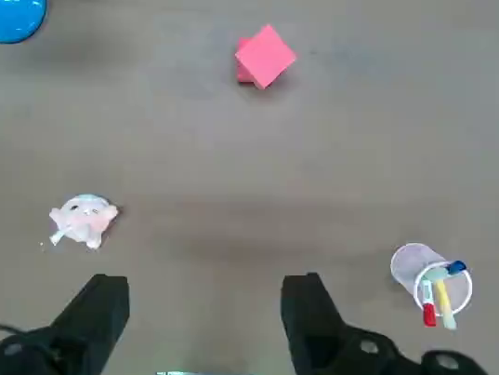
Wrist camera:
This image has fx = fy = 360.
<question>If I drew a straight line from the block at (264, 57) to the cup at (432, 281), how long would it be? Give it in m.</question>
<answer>~0.415 m</answer>
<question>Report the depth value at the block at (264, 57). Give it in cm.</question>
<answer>~48.1 cm</answer>
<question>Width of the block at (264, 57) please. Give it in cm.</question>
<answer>~6.1 cm</answer>
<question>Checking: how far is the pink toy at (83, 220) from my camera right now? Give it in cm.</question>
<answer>~56.0 cm</answer>
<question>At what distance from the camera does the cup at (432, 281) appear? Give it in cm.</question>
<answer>~53.7 cm</answer>
